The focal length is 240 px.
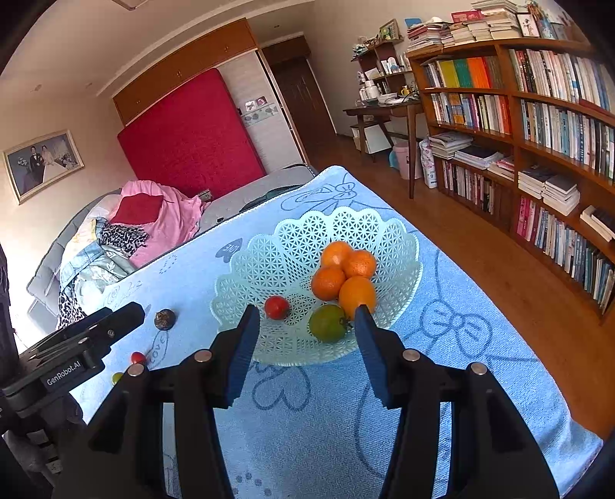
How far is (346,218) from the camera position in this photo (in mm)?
301

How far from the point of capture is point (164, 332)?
12.73 inches

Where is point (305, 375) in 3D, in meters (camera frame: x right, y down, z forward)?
(0.001, 0.112, 0.194)

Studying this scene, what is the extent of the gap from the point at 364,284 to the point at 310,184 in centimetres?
39.2

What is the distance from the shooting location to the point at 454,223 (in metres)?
1.32

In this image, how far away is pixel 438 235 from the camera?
1.30 meters

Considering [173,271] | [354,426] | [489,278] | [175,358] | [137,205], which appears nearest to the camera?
[354,426]

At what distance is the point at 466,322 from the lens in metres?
0.17

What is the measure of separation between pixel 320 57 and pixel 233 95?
2.05 metres

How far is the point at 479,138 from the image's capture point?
1162mm

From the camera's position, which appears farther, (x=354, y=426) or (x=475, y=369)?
(x=354, y=426)

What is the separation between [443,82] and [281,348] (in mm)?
1749

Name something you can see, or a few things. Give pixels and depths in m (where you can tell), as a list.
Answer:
- dark brown round fruit (164, 319): 0.320 m
- long bookshelf (538, 134)
- green fruit (328, 323): 0.199 m
- small red tomato (137, 358): 0.264 m
- pale green lattice basket (269, 265): 0.307 m

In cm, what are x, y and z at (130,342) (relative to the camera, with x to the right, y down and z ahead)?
(-32.0, 16.6, 32.5)

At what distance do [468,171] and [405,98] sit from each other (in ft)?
2.33

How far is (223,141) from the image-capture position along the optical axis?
2715mm

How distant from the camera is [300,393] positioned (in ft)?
0.60

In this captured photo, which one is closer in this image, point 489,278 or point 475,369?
point 475,369
